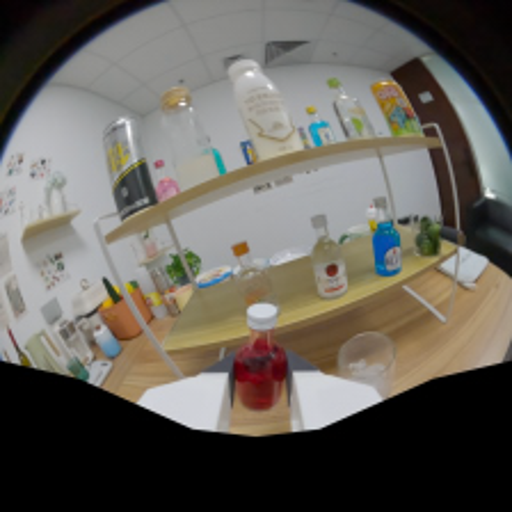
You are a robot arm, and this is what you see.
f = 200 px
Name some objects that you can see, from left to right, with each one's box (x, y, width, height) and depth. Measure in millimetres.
1. two-tier wooden shelf: [96, 137, 361, 240], 286 mm
2. black beverage can: [103, 117, 55, 102], 185 mm
3. small pink bottle: [153, 160, 28, 41], 290 mm
4. bottle with orange cap: [160, 87, 59, 105], 177 mm
5. white milk bottle: [229, 59, 75, 101], 159 mm
6. bottle with orange cap: [231, 242, 48, 64], 214 mm
7. blue liquid bottle: [306, 105, 30, 41], 254 mm
8. clear glass liquor bottle: [311, 215, 36, 84], 209 mm
9. clear glass liquor bottle: [327, 78, 48, 61], 158 mm
10. clear drinking glass: [338, 331, 57, 69], 189 mm
11. blue liquid bottle: [373, 197, 29, 80], 205 mm

